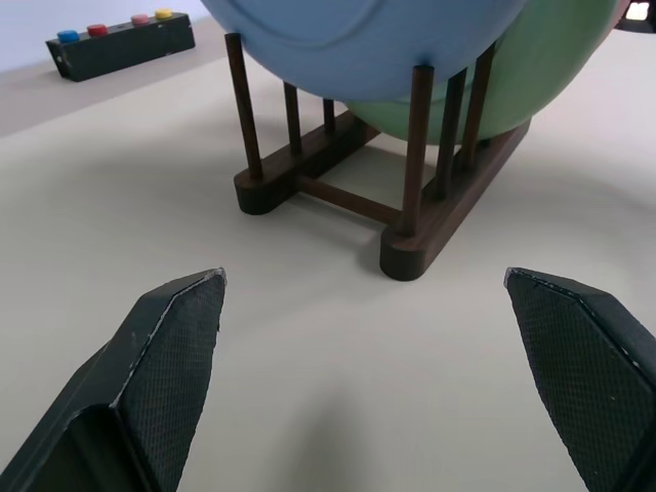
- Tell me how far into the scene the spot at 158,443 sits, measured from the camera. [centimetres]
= 6.5
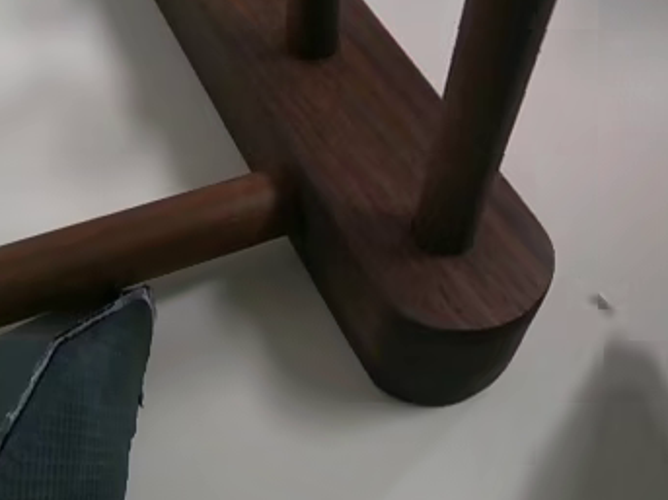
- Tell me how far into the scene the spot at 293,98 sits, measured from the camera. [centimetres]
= 10.5
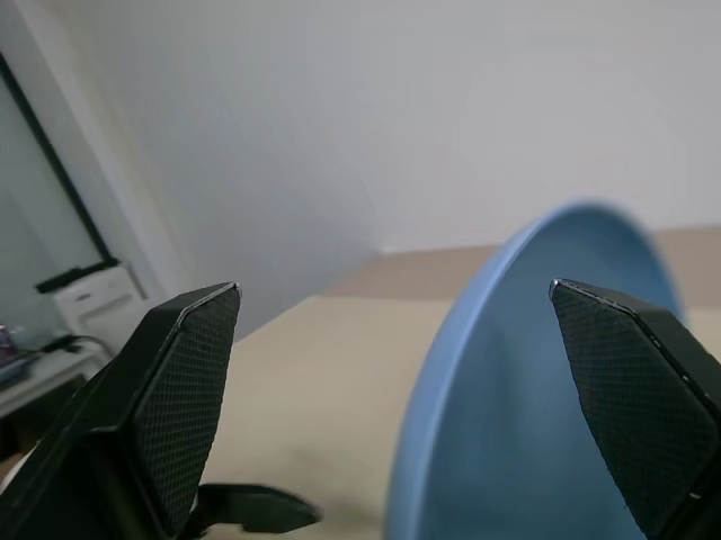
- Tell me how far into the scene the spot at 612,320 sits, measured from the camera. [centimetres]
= 7.8
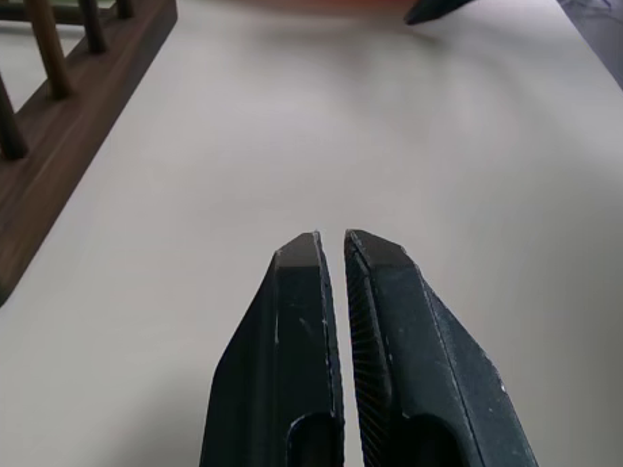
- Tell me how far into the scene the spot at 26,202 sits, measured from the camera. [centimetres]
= 15.1
